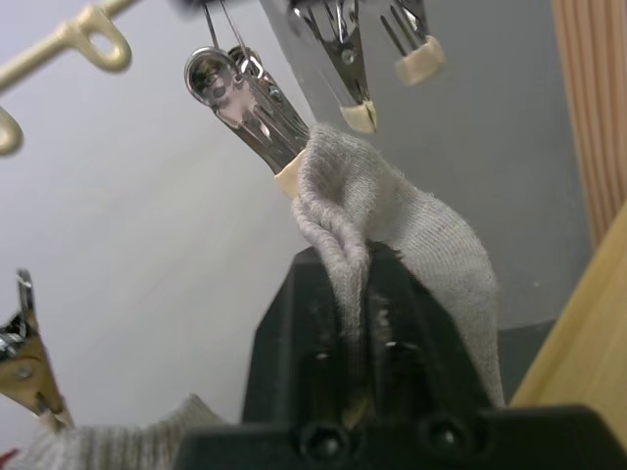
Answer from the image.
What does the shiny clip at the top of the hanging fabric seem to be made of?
It seems to be made of shiny metal, with a pale cover on its tip.
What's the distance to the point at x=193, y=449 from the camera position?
The camera's distance to the point at x=193, y=449 comes out to 5.0 cm.
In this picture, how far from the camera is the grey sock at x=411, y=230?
The grey sock at x=411, y=230 sits 10.7 cm from the camera.
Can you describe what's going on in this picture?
A black gripper reaches up toward a piece of light grey knitted fabric hanging from a metal clip. Other metal clips hang nearby, and part of a cream-coloured rack shows in the upper left. Behind them are a plain grey-white surface and some light wood on the right.
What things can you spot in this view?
I can see metal clips, grey knitted fabric, a black gripper, part of a cream-coloured rack and some light wood.
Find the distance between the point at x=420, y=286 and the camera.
The camera is separated from the point at x=420, y=286 by 7.4 cm.
